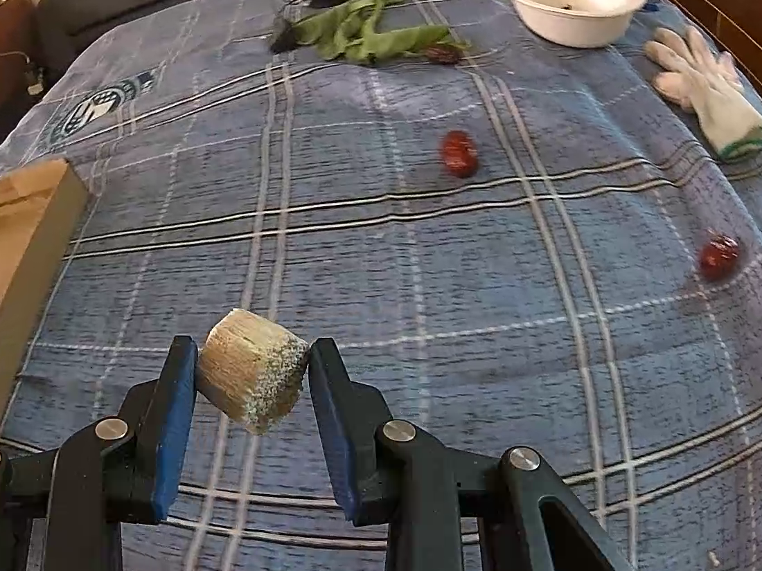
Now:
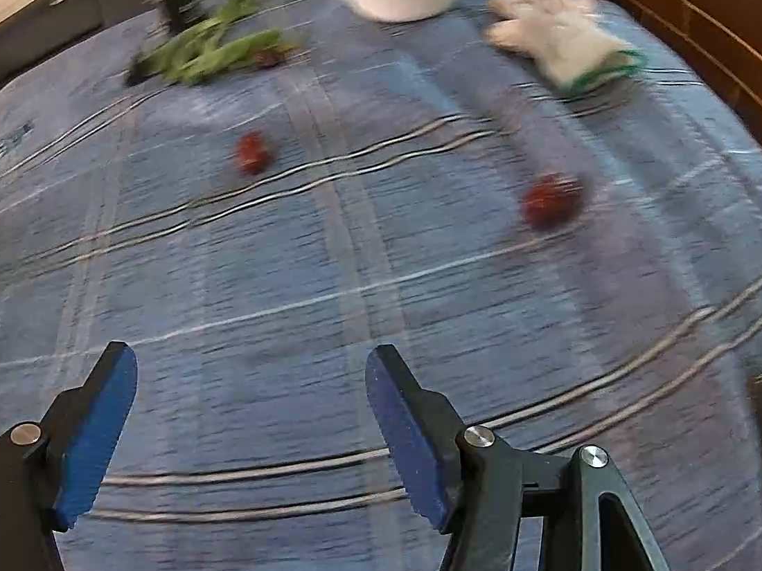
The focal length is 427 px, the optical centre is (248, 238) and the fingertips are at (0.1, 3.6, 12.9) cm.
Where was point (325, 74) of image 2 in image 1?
[516, 87]
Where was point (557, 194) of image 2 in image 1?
[725, 254]
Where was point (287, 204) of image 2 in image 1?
[501, 216]
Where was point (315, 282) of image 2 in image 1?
[538, 303]
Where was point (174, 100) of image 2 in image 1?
[345, 78]
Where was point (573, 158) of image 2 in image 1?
[731, 222]
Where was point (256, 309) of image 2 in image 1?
[485, 324]
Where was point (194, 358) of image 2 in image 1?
[422, 371]
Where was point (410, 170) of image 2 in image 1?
[606, 204]
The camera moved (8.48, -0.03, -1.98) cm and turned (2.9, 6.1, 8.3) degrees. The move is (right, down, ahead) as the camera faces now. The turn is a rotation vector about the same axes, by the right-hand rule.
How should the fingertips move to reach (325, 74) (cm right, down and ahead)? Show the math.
Same point in image 1: (516, 87)
Lens distortion: too large to triangulate
Estimated depth ≈ 26.4 cm
Right of the camera ≈ 5.1 cm
Down from the camera ≈ -10.9 cm
Offset = (right, down, depth) − fingertips = (5.1, -10.9, 26.4) − (0.1, 3.6, 12.9) = (5.0, -14.5, 13.5) cm
Is that point where the fingertips would close? no
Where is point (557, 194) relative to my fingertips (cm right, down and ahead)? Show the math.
Same point in image 1: (725, 254)
Lens distortion: too large to triangulate
Estimated depth ≈ 14.9 cm
Right of the camera ≈ 13.4 cm
Down from the camera ≈ -1.9 cm
Offset = (right, down, depth) − fingertips = (13.4, -1.9, 14.9) − (0.1, 3.6, 12.9) = (13.3, -5.5, 2.0) cm
Is that point where the fingertips would close? no
